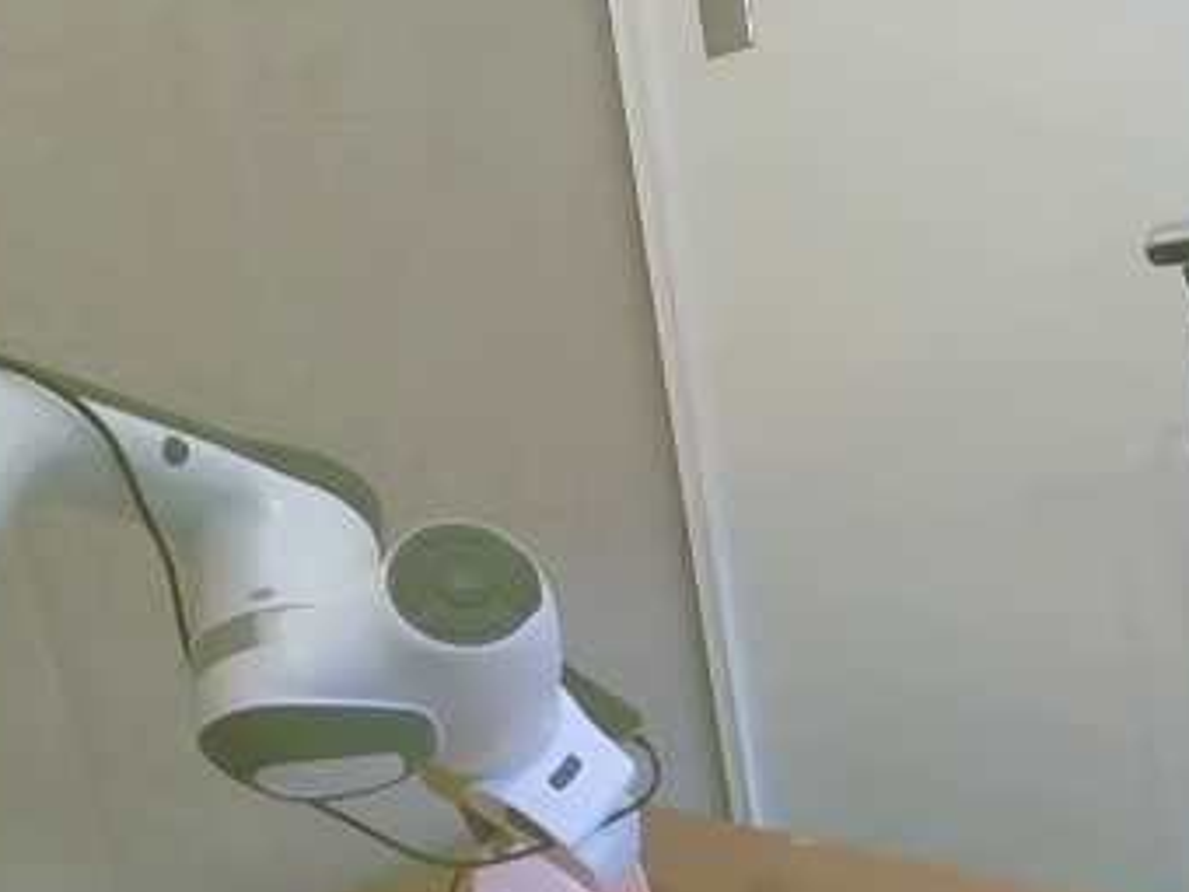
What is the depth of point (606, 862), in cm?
78.3
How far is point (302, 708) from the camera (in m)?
0.634
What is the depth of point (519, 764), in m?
0.730
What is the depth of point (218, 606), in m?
0.658
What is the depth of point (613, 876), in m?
0.802
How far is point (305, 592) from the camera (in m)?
0.660
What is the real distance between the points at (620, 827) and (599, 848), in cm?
1.8
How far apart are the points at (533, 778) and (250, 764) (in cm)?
15.6
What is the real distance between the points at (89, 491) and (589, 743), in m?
0.280
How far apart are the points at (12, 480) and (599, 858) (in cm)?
36.3
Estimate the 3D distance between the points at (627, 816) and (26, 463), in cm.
36.4
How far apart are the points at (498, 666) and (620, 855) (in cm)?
19.4
